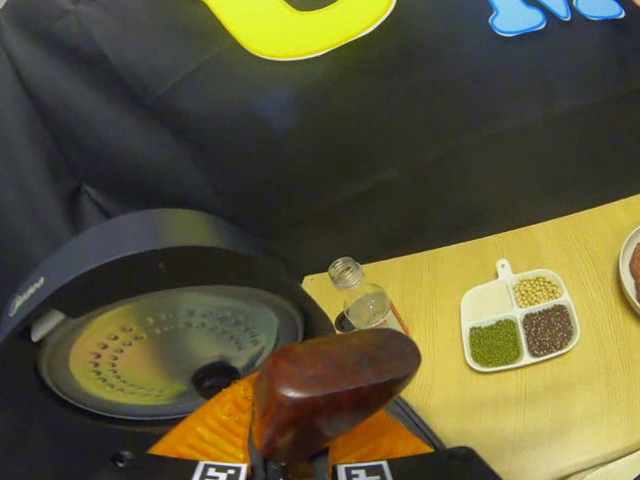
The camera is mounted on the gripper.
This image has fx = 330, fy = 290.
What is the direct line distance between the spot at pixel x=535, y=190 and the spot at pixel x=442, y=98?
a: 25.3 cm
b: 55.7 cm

a

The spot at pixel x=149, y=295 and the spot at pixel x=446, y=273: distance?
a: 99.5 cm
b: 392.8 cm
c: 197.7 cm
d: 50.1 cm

d

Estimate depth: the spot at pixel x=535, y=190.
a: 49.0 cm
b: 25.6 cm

a

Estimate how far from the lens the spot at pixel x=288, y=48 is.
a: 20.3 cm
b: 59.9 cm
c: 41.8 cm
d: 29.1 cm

c

